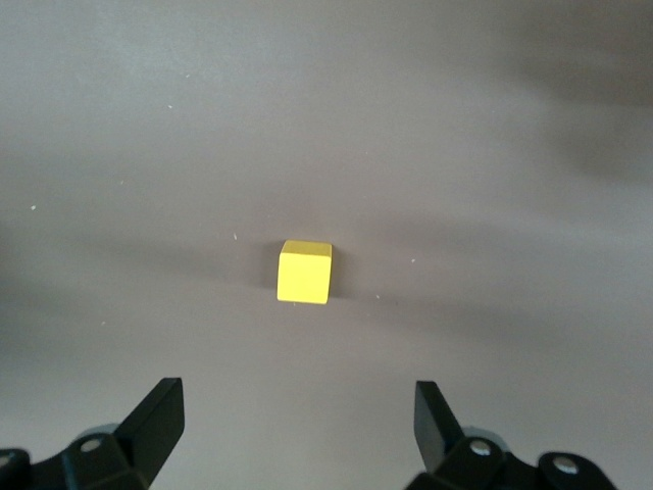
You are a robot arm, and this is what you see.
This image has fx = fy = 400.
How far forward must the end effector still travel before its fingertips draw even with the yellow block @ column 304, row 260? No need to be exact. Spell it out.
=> Nine inches.
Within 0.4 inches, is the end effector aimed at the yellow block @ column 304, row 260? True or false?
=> False.
